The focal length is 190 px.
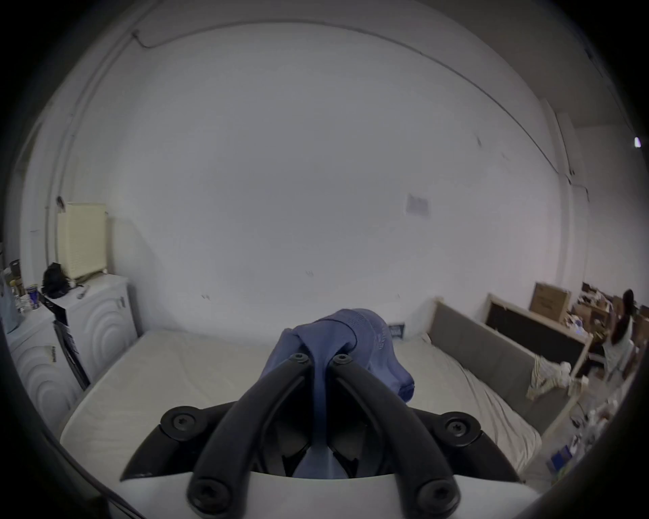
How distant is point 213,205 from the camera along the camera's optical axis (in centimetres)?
96.2

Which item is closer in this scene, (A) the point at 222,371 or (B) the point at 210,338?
(A) the point at 222,371

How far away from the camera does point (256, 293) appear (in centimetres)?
107.9

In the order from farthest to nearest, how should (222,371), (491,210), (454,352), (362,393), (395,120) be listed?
1. (491,210)
2. (395,120)
3. (454,352)
4. (222,371)
5. (362,393)

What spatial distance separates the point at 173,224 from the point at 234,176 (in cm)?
48.4

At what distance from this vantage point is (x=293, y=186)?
102.5 cm

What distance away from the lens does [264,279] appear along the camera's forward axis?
1.077m

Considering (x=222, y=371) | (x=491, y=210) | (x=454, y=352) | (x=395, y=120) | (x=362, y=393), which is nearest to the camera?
(x=362, y=393)

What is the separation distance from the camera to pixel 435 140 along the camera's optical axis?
1110 millimetres

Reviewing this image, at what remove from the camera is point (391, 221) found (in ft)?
3.783

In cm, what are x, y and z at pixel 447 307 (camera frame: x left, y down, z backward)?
(-82.3, 31.5, -110.0)

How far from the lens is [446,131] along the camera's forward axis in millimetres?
1113

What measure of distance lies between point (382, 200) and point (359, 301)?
65.2 cm

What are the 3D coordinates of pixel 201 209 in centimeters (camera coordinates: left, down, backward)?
(71.7, -30.0, -95.2)

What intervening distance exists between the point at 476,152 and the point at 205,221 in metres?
2.194

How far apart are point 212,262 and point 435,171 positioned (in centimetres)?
161.1

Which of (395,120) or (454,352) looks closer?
(454,352)

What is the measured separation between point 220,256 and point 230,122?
32.66 inches

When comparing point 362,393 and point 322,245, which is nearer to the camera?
point 362,393

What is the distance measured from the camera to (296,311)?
3.732 feet

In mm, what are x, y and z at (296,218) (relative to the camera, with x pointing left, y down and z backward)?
(161, -237, -1057)

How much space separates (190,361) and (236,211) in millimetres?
862

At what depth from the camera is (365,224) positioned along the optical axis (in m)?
1.128
